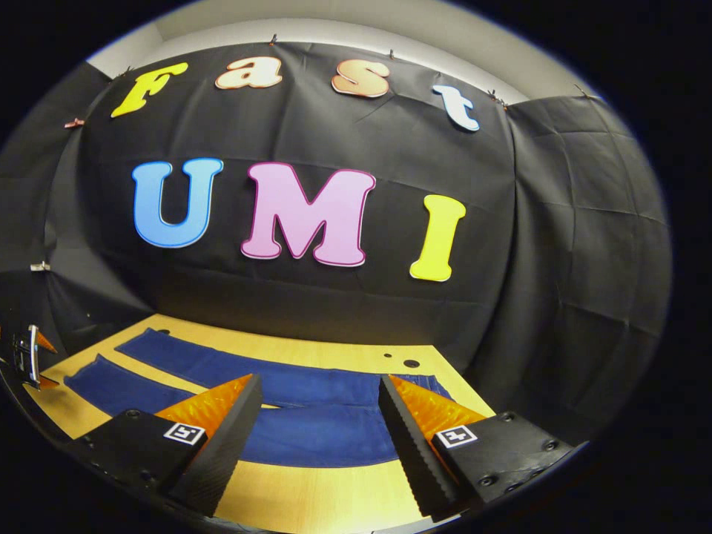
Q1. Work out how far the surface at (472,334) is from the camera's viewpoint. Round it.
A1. It's 87 centimeters away.

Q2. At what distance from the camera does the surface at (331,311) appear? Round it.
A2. It's 73 centimeters away.

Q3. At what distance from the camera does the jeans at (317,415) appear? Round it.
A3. The depth is 41 centimeters.

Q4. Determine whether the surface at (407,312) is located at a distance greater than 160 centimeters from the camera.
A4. No.

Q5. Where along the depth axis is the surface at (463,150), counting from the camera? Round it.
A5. Around 68 centimeters.

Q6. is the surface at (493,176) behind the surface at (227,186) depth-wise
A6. Yes.

